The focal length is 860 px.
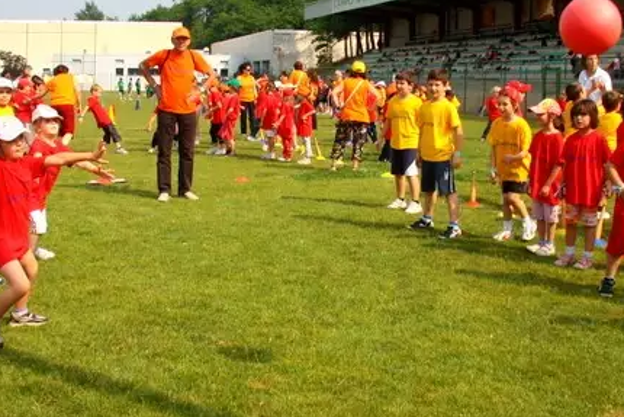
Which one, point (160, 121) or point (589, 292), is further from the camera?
point (160, 121)

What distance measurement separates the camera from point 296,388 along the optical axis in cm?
508

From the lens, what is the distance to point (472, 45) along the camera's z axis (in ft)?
169

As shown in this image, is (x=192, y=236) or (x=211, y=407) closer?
(x=211, y=407)

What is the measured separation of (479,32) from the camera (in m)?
54.3

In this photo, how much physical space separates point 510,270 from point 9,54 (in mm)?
72497

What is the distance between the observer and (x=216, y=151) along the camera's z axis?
19493mm

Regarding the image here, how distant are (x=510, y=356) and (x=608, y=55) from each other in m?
34.7

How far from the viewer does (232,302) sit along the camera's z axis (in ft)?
22.6

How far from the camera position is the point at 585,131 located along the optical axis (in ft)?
27.4

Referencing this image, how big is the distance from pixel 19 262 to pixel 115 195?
7.14 metres

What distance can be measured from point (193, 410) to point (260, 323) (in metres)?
1.64

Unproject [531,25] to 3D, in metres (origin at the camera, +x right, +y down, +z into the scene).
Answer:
(12.39, -10.31, 48.21)

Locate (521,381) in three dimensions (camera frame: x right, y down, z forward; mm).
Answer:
(1272, 1044, 5292)

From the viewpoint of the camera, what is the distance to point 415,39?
63.4 metres

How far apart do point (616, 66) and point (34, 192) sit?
3106 cm

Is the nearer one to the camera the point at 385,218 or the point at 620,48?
the point at 385,218

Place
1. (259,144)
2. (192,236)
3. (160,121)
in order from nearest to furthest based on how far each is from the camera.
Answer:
(192,236), (160,121), (259,144)

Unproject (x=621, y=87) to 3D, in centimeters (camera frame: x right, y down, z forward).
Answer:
(1156, -450, 3206)

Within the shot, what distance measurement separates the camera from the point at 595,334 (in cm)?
625

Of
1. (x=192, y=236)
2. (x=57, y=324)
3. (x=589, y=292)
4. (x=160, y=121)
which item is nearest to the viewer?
(x=57, y=324)

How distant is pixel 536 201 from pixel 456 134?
3.87 ft

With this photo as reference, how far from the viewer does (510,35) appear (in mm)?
49063
